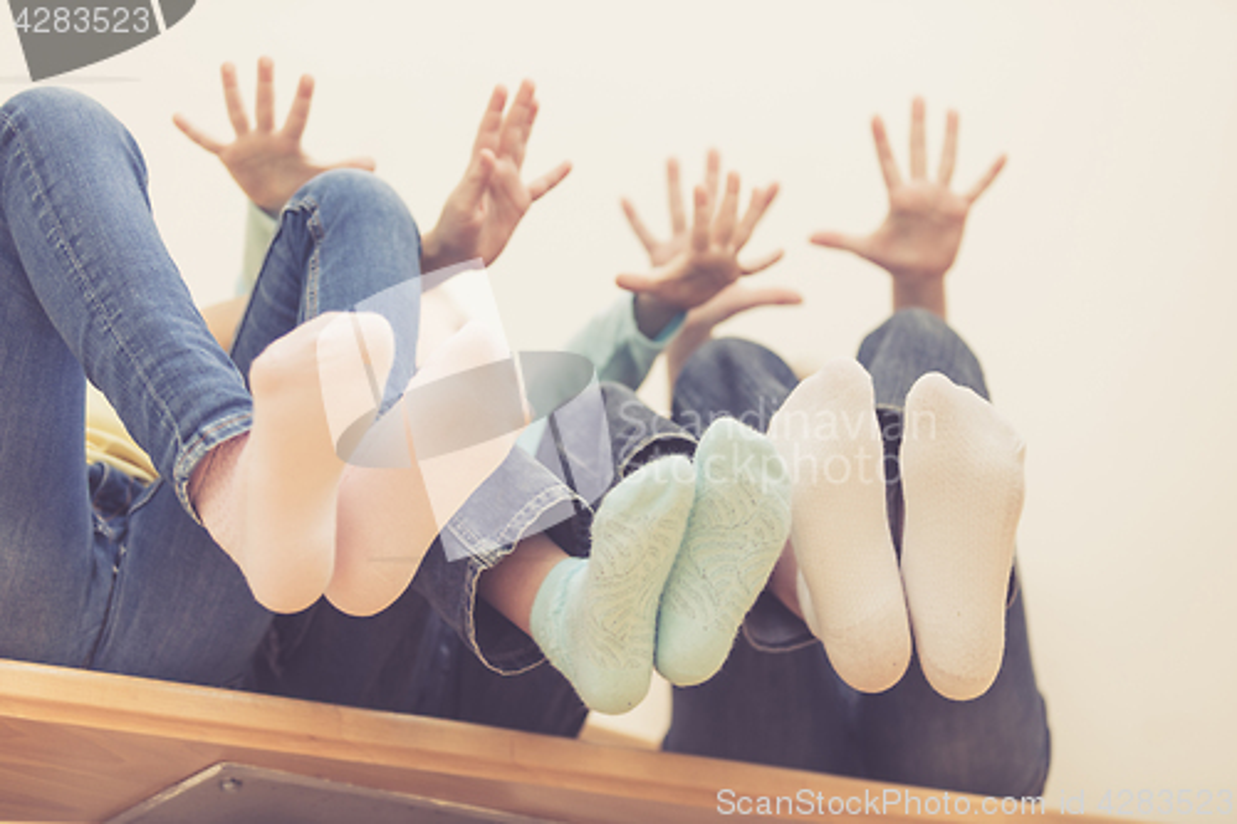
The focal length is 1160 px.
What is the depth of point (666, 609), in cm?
75.8
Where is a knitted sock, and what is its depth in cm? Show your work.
Location: (844, 525)
Edges: (825, 364), (869, 691)
Apparent size = √((869 − 825)² + (691 − 364)²) = 330 px
Actual size ≈ 23.1 cm
Distance = focal length × actual size / apparent size = 1160 × 23.1 / 330 = 81.2 cm
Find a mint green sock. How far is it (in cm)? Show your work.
Location: (723, 550)
Edges: (686, 684), (755, 431)
Apparent size = √((755 − 686)² + (684 − 431)²) = 262 px
Actual size ≈ 16.7 cm
Distance = focal length × actual size / apparent size = 1160 × 16.7 / 262 = 73.9 cm
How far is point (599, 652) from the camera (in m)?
0.739
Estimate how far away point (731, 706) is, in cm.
105.9
